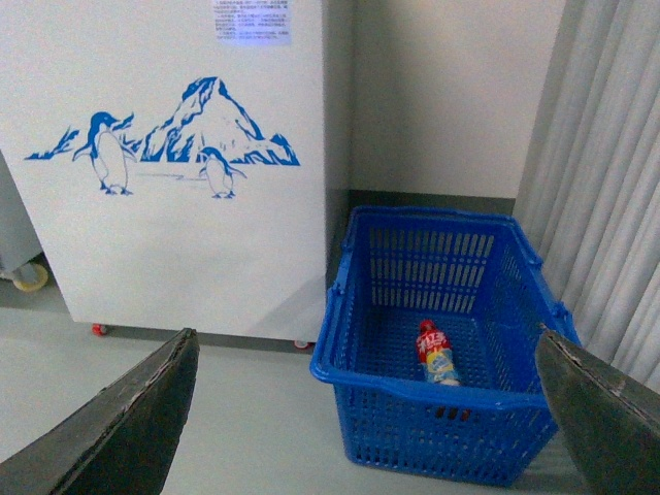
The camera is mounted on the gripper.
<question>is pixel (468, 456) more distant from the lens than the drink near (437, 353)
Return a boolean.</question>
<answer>False</answer>
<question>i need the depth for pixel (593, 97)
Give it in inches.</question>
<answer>28 inches</answer>
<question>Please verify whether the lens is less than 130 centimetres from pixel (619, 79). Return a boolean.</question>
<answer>True</answer>
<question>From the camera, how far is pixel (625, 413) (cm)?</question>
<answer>7 centimetres</answer>
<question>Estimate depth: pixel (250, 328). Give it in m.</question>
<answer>0.79 metres</answer>
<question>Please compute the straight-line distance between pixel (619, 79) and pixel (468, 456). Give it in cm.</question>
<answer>60 centimetres</answer>
